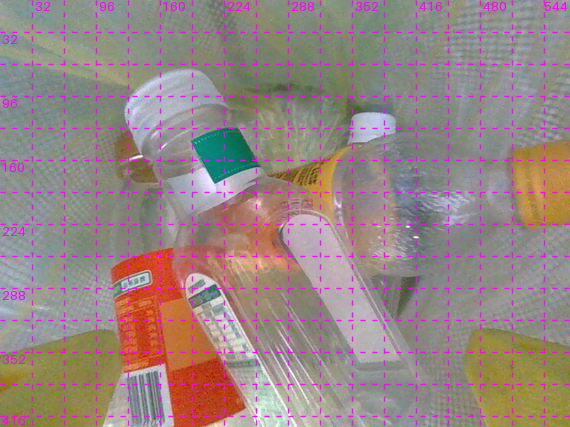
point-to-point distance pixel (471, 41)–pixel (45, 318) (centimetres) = 21.2
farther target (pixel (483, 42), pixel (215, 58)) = pixel (215, 58)
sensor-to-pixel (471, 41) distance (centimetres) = 13.1
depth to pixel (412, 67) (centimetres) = 16.8
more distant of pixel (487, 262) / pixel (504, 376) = pixel (487, 262)
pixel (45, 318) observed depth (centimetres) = 15.5
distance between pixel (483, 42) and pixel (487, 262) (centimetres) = 10.5
